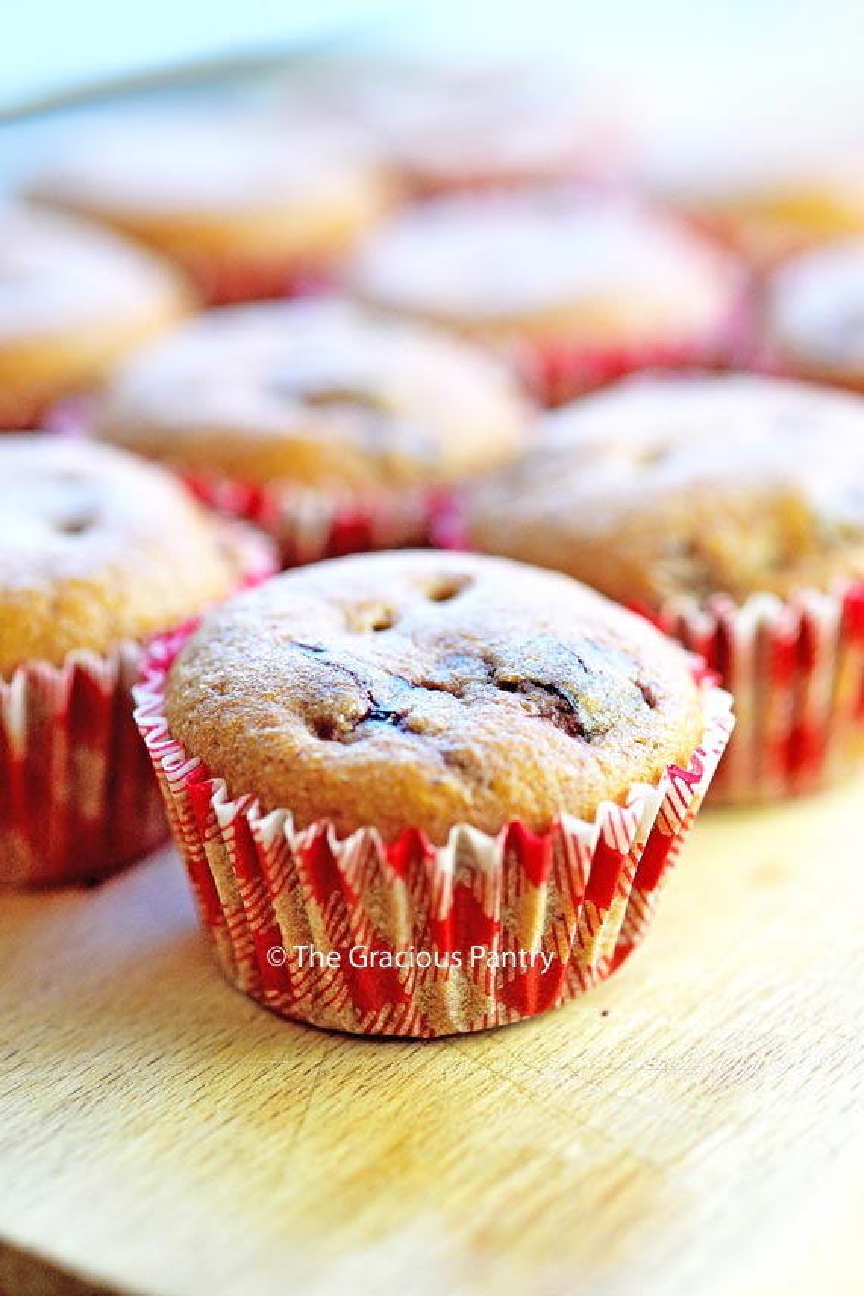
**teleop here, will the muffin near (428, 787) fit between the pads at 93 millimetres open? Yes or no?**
yes

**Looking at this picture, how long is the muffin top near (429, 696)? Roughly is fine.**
approximately 66 millimetres

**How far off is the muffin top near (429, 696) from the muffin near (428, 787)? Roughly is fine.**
approximately 17 millimetres

